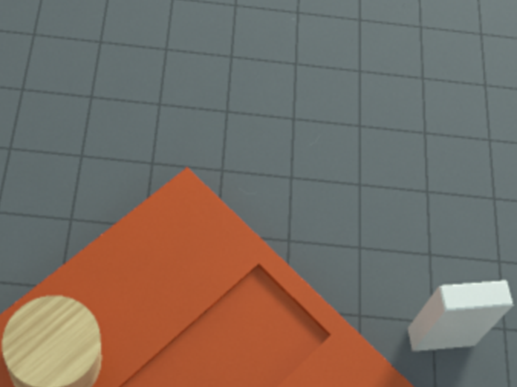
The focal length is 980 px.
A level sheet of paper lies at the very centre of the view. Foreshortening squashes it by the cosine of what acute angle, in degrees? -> about 28°
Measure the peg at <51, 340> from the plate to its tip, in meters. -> about 0.028 m
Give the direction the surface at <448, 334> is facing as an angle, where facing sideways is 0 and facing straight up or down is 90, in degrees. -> about 0°
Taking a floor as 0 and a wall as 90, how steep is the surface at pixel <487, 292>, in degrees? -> about 0°
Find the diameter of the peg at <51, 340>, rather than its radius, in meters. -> about 0.043 m
